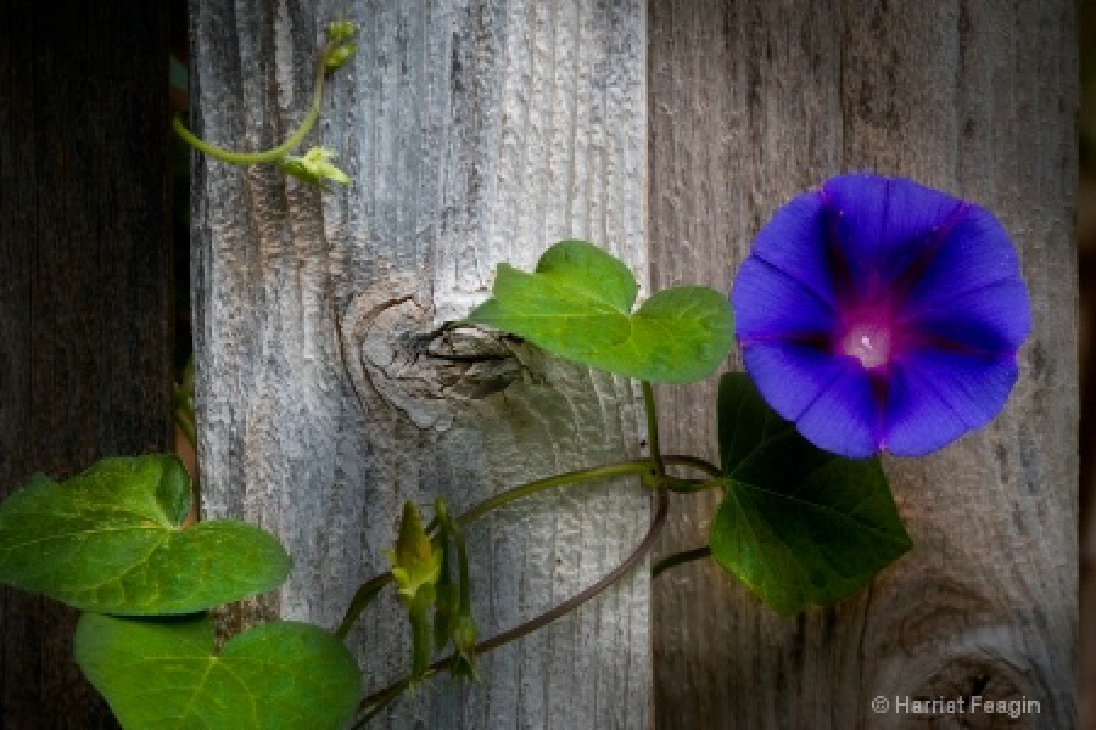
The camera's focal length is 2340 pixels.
The width of the purple morning glory flower near 882,315 is seven centimetres.
The camera is separated from the green leaf near 607,319 by fifty-six centimetres.
